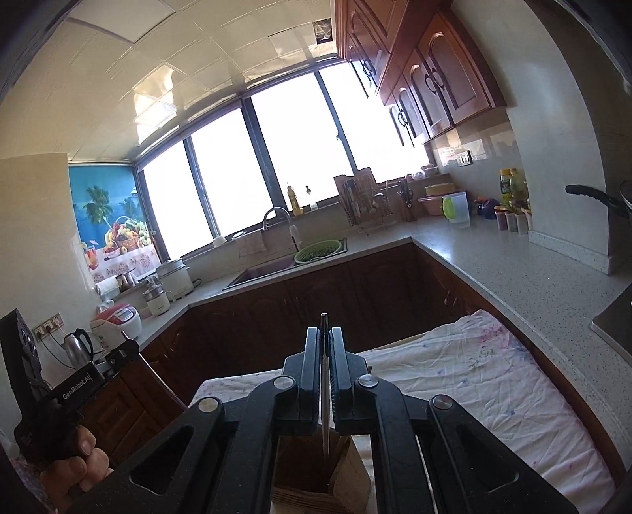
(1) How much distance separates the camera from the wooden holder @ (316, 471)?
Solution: 20.1 cm or so.
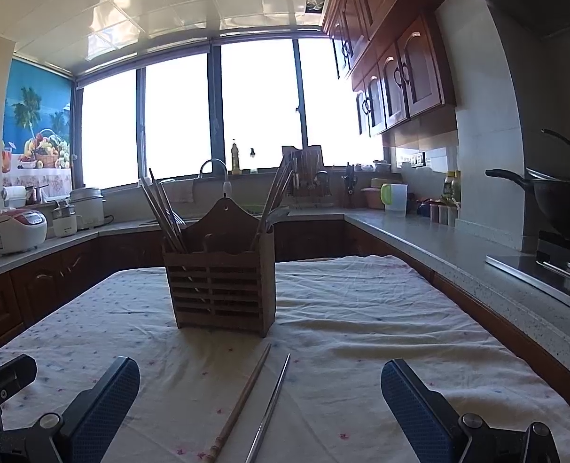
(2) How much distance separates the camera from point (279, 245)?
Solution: 151.3 cm or so.
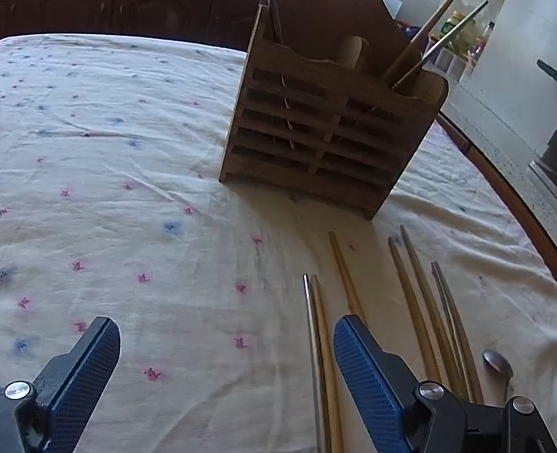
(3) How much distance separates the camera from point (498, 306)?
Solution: 28.8 cm or so.
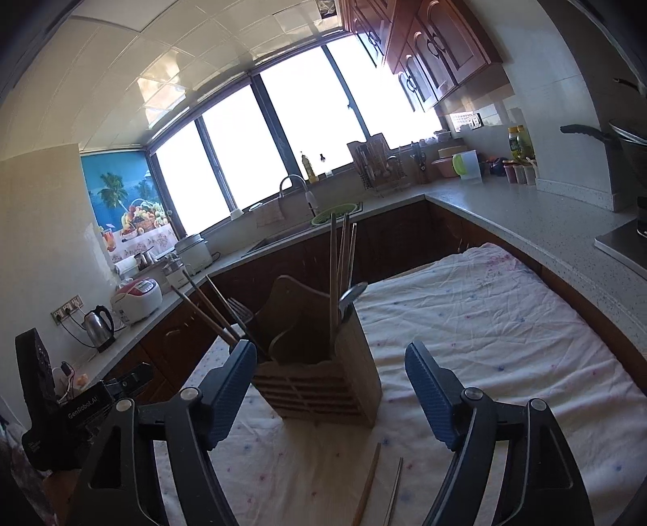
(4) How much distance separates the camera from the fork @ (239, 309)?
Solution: 31.8 cm or so.
